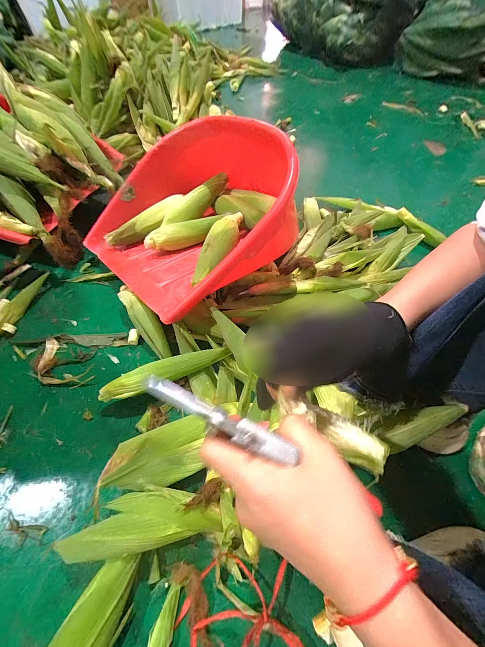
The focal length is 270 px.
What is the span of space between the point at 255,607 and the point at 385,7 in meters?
2.432

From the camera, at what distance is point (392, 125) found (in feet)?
3.829

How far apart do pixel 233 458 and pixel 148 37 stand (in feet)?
6.371

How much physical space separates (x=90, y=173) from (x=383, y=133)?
114.0cm

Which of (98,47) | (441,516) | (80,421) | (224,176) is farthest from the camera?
(98,47)

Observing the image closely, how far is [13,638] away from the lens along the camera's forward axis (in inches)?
13.73

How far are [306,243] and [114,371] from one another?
548 mm

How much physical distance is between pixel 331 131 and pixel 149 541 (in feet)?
4.869

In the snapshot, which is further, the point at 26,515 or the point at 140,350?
the point at 140,350

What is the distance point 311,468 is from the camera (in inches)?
6.55

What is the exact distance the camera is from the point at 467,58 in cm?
138.5

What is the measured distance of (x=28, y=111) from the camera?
71.8 cm

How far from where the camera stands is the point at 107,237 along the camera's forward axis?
0.674 metres

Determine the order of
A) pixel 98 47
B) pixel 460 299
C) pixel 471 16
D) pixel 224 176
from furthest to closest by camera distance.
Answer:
1. pixel 471 16
2. pixel 98 47
3. pixel 224 176
4. pixel 460 299

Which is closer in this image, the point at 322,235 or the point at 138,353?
the point at 138,353

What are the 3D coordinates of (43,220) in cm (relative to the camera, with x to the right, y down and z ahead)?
(-50.3, -25.9, 68.2)

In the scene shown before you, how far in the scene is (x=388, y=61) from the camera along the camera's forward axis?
5.071ft

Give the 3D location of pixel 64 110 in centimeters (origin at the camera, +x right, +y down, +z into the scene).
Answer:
(-51.1, -61.3, 77.8)

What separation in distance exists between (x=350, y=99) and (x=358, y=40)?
0.541 meters

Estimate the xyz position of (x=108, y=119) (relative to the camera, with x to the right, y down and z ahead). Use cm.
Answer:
(-46.4, -71.0, 94.0)

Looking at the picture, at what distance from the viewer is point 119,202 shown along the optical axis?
713 millimetres

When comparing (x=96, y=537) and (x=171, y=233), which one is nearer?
(x=96, y=537)

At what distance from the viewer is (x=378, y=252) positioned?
2.117 feet
